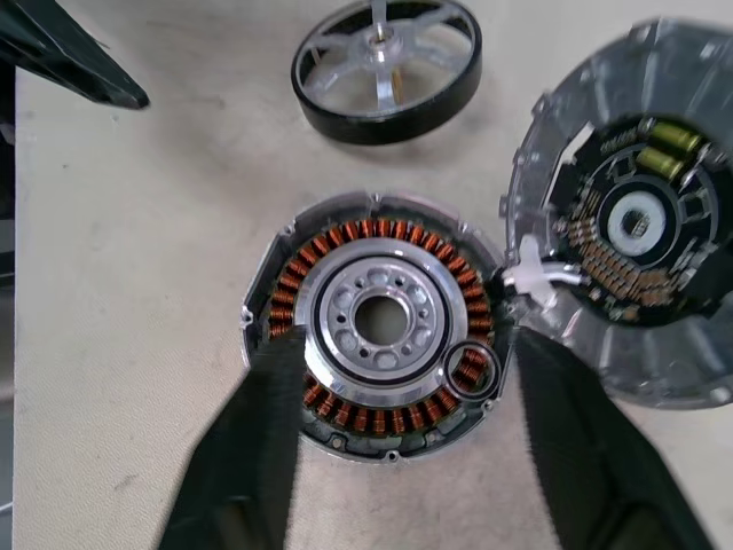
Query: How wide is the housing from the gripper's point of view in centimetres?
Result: approx. 8.5 cm
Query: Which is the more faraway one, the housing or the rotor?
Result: the rotor
